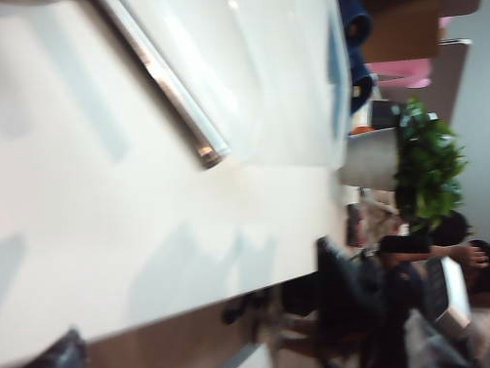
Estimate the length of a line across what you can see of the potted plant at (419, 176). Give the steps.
Actual span ≈ 25.0 cm
Edges: (371, 132), (454, 207)
Span in pixels = √((454 − 371)² + (207 − 132)²) = 112 px
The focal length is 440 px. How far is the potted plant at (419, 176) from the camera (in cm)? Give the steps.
Distance from the camera = focal length × actual span / span in pixels = 440 × 25.0 / 112 = 98.2 cm
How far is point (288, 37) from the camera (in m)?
0.49
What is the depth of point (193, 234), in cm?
37.7
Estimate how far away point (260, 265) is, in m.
0.52
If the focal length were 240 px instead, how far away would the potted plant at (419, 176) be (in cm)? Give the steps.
Distance from the camera = focal length × actual span / span in pixels = 240 × 25.0 / 112 = 53.6 cm
